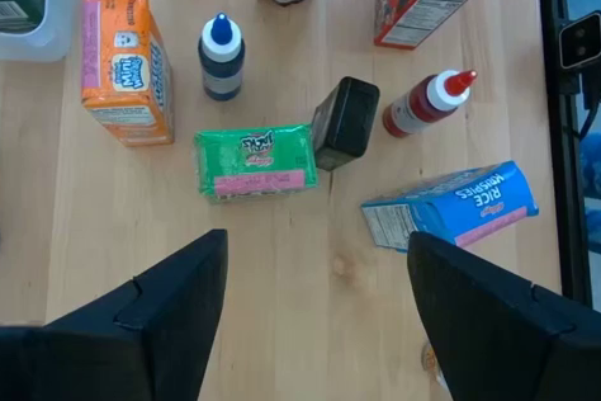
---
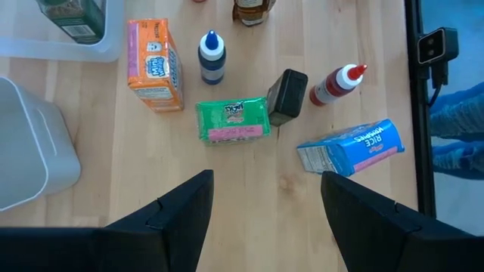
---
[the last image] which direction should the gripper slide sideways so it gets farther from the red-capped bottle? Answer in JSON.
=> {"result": "left"}
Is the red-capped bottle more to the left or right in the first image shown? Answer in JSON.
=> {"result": "right"}
